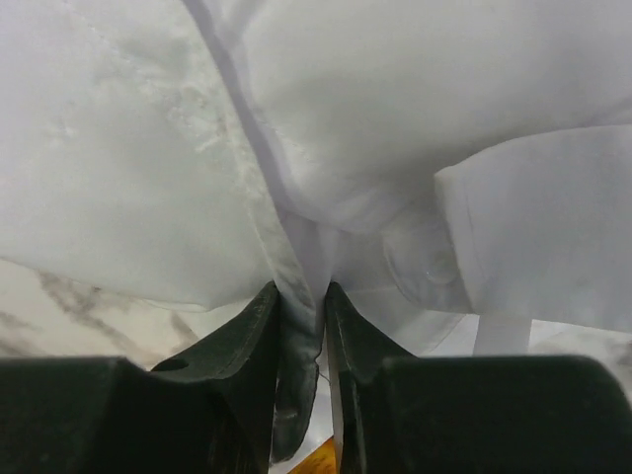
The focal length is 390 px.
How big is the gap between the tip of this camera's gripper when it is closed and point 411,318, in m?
0.04

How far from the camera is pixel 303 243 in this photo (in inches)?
5.48

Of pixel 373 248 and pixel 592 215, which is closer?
pixel 592 215

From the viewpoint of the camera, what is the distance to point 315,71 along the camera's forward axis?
0.11 metres

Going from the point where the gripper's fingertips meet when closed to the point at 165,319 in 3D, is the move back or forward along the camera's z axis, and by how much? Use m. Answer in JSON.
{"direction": "forward", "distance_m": 0.022}

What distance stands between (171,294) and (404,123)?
0.368 feet

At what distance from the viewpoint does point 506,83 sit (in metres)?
0.11

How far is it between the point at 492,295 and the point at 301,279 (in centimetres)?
6.6

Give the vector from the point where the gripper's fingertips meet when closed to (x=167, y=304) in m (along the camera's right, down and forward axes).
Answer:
(-0.058, 0.008, 0.015)

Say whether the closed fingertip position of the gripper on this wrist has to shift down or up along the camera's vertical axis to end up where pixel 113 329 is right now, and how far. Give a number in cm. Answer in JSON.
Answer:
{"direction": "down", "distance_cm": 2.3}

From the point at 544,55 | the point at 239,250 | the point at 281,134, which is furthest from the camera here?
the point at 239,250

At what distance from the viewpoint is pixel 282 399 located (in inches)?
5.47

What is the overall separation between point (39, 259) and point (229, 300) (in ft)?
0.26

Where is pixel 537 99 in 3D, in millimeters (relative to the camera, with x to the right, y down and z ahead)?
(61, -39, 107)

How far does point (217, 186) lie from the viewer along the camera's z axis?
13.3cm

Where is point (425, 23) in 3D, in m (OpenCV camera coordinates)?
(0.027, -0.056, 0.099)

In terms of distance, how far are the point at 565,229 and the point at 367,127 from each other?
6.8 centimetres

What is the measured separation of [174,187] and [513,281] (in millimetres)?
120

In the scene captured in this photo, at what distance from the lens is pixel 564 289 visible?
5.12 inches

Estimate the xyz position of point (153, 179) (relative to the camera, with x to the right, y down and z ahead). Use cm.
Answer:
(-5.8, -2.1, 13.4)

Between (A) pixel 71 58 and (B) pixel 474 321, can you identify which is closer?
(A) pixel 71 58

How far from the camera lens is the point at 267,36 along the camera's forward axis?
106mm

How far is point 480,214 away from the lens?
0.390 ft

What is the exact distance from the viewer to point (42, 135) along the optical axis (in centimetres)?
13.1

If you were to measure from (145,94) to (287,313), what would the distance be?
0.281ft

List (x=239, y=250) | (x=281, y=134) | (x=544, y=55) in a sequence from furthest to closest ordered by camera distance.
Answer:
(x=239, y=250) → (x=281, y=134) → (x=544, y=55)
